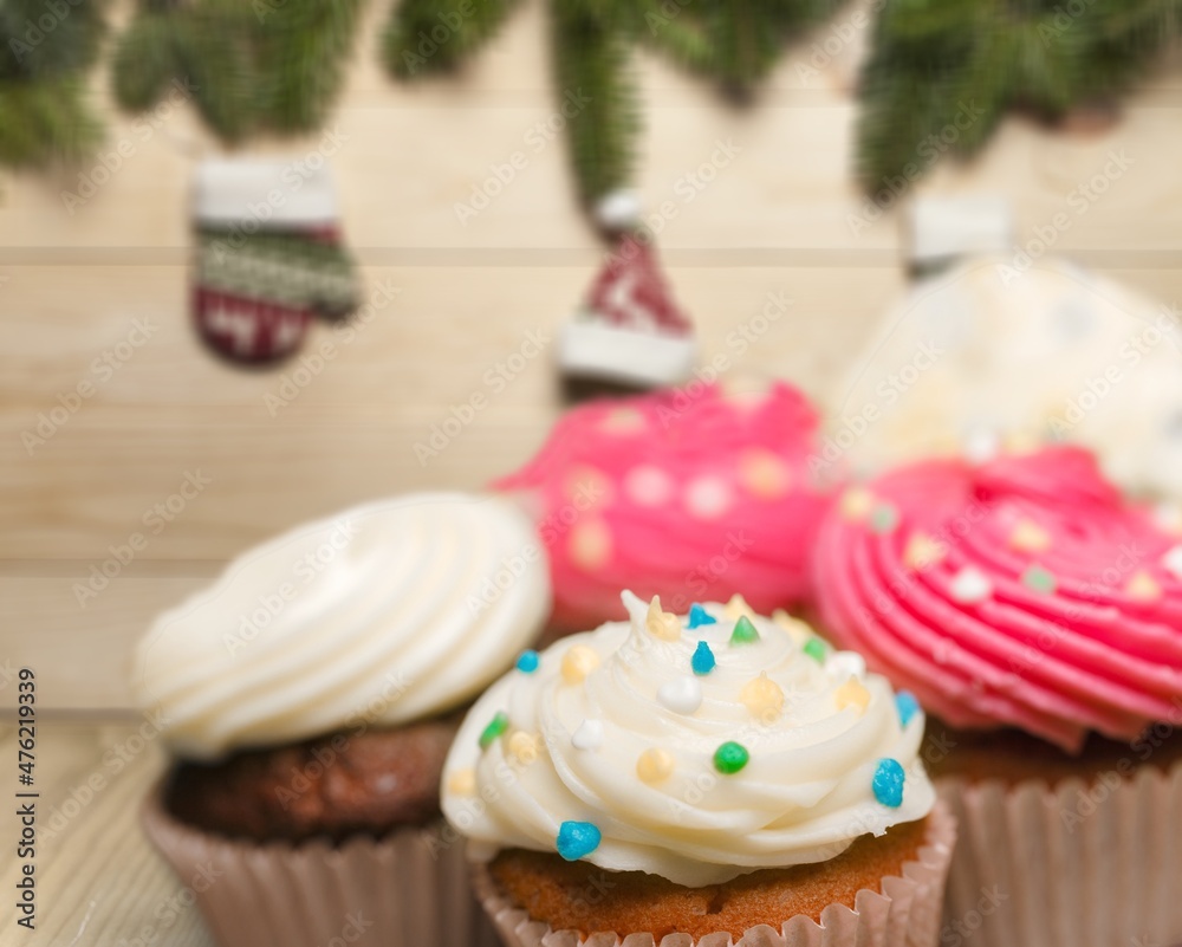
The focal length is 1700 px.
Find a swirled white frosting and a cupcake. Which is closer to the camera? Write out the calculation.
Swirled white frosting: pixel (683, 785), depth: about 24.4 cm
Cupcake: pixel (676, 500), depth: about 31.5 cm
Depths: 24.4 < 31.5
Closer: swirled white frosting
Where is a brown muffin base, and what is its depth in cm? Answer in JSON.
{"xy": [697, 906], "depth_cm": 25.2}
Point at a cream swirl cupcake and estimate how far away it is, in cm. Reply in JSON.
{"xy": [349, 624], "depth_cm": 28.5}
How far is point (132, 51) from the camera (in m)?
0.370
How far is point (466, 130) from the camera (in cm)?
37.7
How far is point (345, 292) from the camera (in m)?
0.378
